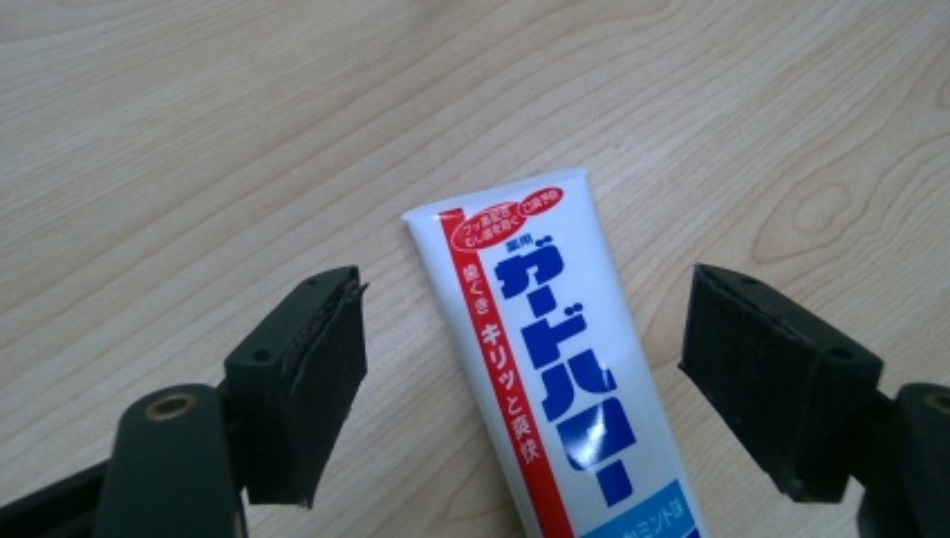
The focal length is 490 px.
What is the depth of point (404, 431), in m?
0.144
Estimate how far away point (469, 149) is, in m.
0.170
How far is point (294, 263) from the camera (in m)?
0.158
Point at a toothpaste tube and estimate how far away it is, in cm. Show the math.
Position in the image: (509, 240)
Opposite edges: (478, 400), (639, 344)
Size in the image = sqrt((639 - 478)^2 + (400 - 344)^2) = 170 px
Actual size: about 4.8 cm
Distance = focal length * actual size / size in the image = 490 * 4.8 / 170 = 13.8 cm
